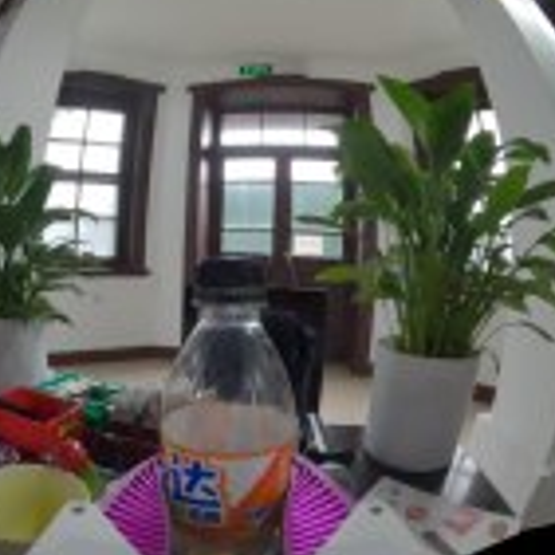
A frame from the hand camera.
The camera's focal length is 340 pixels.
Which of the surface at (100, 348) or the bottle near (230, 462) is the shorter distance from the camera?

The bottle near (230, 462)

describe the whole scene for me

A clear bottle with an orange and white label stands front and center, with a bright purple slatted item around its base and a pale yellow cup and a red container off to the left. Leafy green plants in white pots sit on both sides. Behind them is a white-walled room with dark wood window frames, a glazed double door and a green sign above it.

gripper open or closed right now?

Looks open

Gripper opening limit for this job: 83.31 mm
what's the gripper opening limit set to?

83.31 mm

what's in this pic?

A wrist-camera view of a clear plastic bottle with a black cap and orange label on a cluttered table, with potted plants and dark-framed windows and doors behind it.

